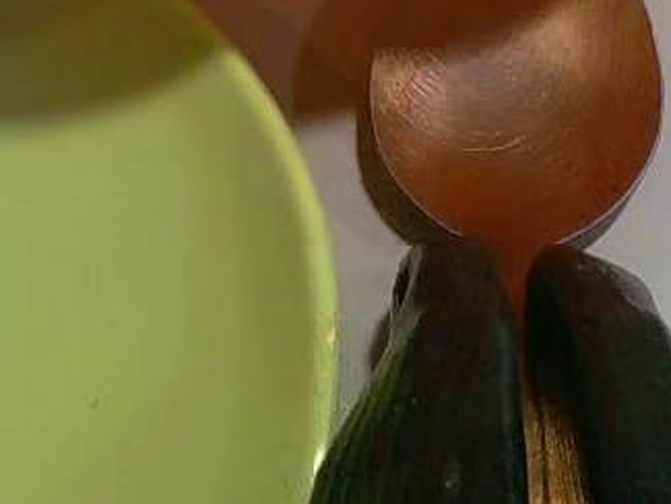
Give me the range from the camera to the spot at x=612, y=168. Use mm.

106 millimetres

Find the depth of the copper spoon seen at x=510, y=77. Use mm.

111 millimetres

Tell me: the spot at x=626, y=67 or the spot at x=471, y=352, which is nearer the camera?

The spot at x=471, y=352

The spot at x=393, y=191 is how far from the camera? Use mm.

122 millimetres

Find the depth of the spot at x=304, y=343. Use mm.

87 millimetres

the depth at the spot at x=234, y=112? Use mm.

103 millimetres

